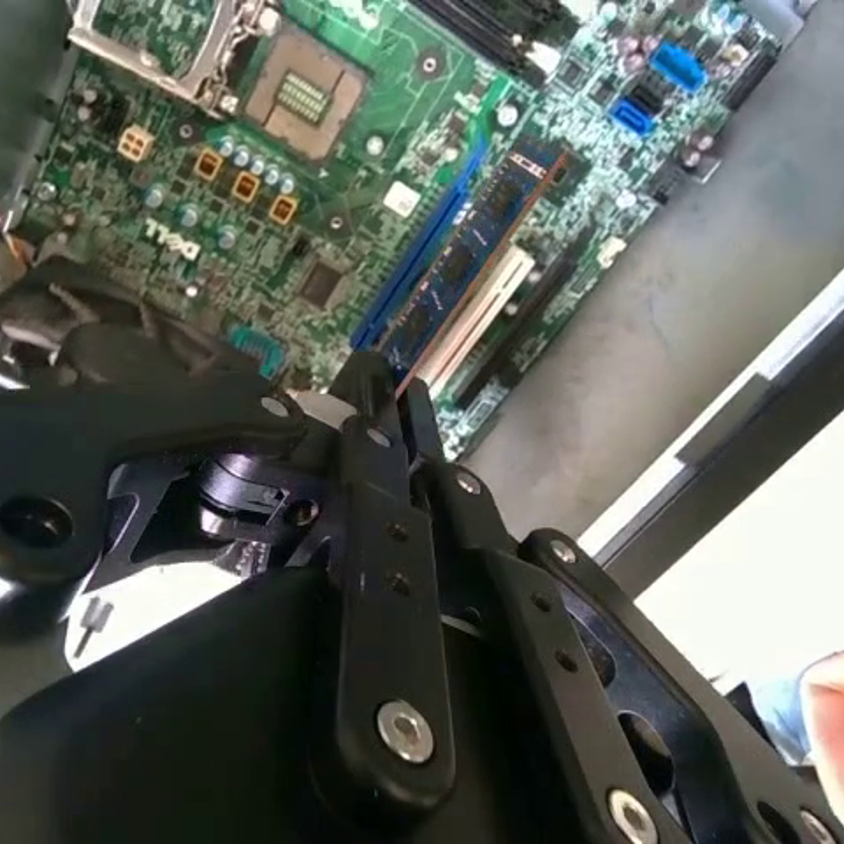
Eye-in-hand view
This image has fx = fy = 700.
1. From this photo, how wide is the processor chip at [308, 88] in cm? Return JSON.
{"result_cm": 4.0}
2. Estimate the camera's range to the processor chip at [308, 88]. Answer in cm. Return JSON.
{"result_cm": 28.8}
